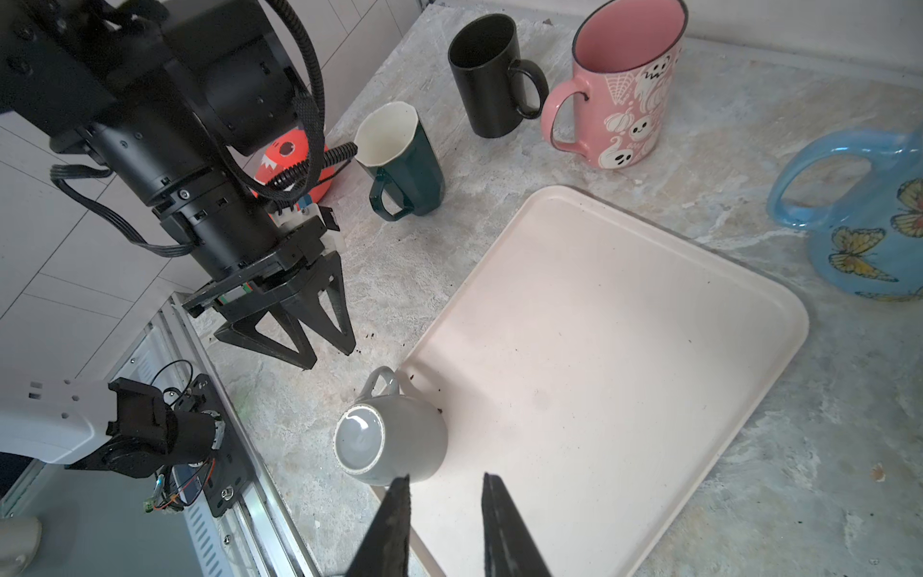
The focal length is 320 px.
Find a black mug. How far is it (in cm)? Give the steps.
Location: (488, 68)
Edge pixels: (460, 92), (524, 60)
Size in the image = sqrt((524 - 460)^2 + (92 - 60)^2) = 72 px
Physical size: about 8.1 cm
Distance from the camera = focal length * physical size / size in the image = 320 * 8.1 / 72 = 36.0 cm
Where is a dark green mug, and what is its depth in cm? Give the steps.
Location: (395, 157)
Edge pixels: (367, 172), (432, 150)
Size in the image = sqrt((432 - 367)^2 + (172 - 150)^2) = 69 px
Physical size: about 8.1 cm
Distance from the camera = focal length * physical size / size in the image = 320 * 8.1 / 69 = 37.6 cm
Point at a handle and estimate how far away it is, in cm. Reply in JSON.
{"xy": [796, 215], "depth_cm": 27.4}
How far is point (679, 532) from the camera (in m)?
0.257
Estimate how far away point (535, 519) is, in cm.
29.4
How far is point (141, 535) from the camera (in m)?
0.461
